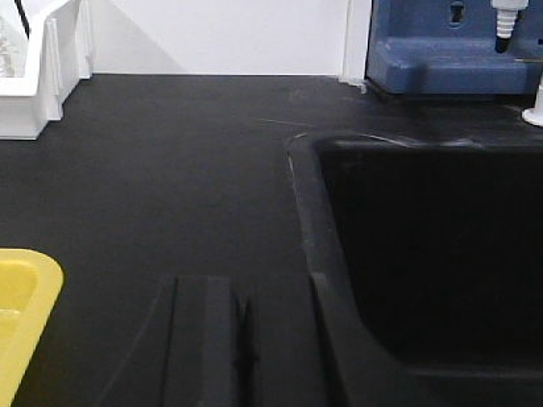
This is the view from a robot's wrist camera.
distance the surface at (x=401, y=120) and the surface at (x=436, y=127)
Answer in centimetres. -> Just about 3.4 centimetres.
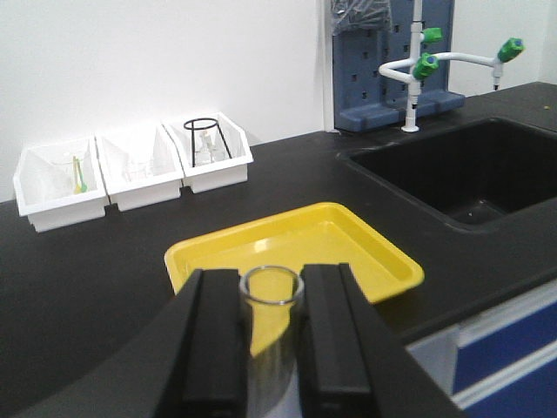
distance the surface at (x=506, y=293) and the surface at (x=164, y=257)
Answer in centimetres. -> Just about 51.3 centimetres.
